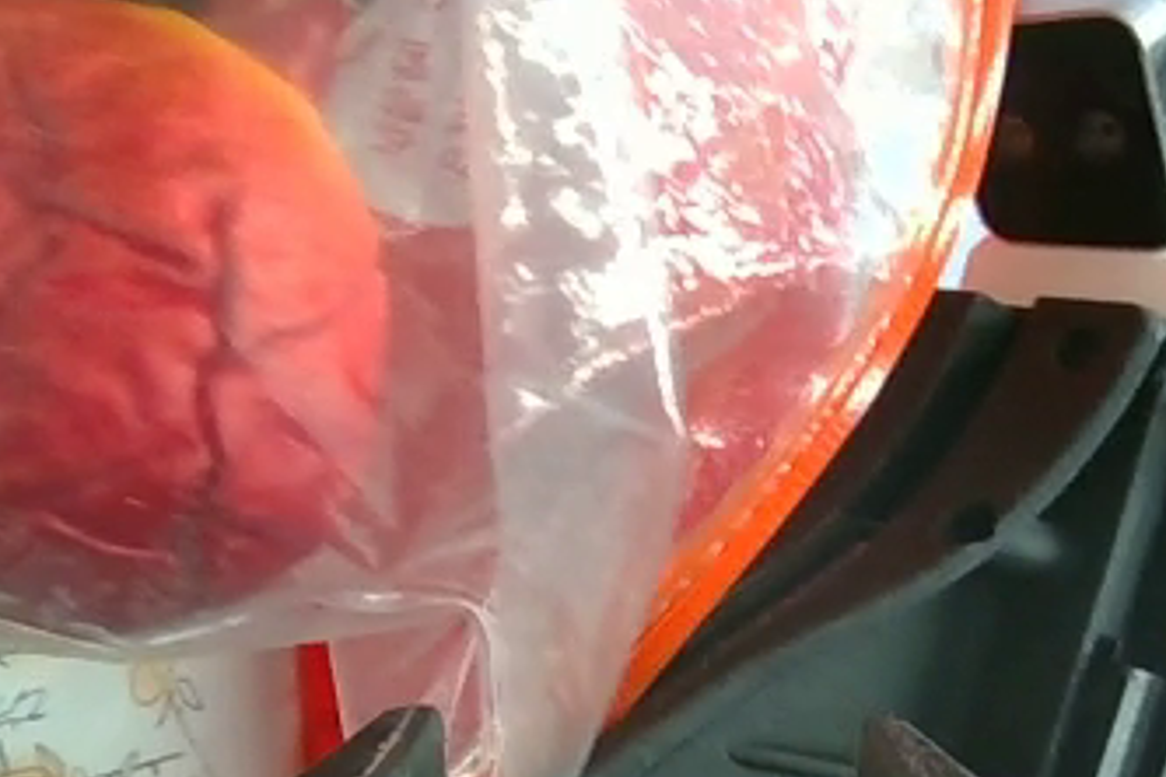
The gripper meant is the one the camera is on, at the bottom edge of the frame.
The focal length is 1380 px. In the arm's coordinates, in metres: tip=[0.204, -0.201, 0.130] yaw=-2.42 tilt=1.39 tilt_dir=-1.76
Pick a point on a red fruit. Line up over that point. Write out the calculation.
Red fruit: pixel (22, 323)
Where the gripper would land: (486, 735)
Error right in the picture ~ -0.033 m
Error up in the picture ~ 0.046 m
Picture right, in the arm's axes = (cos(yaw), sin(yaw)) = (cos(-2.42), sin(-2.42)) = (-0.751, -0.661)
Picture up, in the arm's axes = (-sin(yaw), cos(yaw)) = (0.661, -0.751)
Move = error right * picture right + error up * picture up = -0.033 * (-0.751, -0.661) + 0.046 * (0.661, -0.751) = (0.055, -0.013) m
Goal = tip + move = (0.204, -0.201) + (0.055, -0.013) = (0.259, -0.214) m
Distance to move = sqrt(0.055**2 + (-0.013)**2) = 0.057 m
Lined up to begin with (within 0.02 m)? 0.057 >= 0.02, so no
